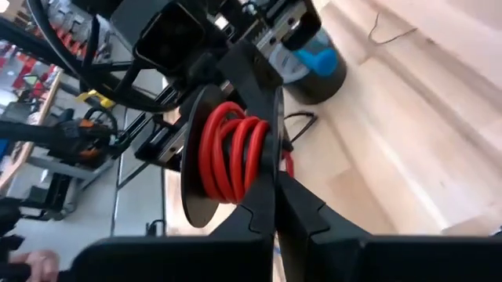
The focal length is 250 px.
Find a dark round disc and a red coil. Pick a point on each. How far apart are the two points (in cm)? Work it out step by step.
Dark round disc: pixel (199, 206), depth ≈ 11.2 cm
Red coil: pixel (225, 190), depth ≈ 11.2 cm
Offset across the image ≈ 1.4 cm
Depth offset = 11.2 - 11.2 = 0.0 cm
Total distance = √(offset across the image² + depth offset²) = √(1.4² + 0.0²) = 1.4 cm
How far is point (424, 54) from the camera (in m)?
0.336
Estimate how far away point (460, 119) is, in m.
0.282
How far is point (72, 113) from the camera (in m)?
3.531
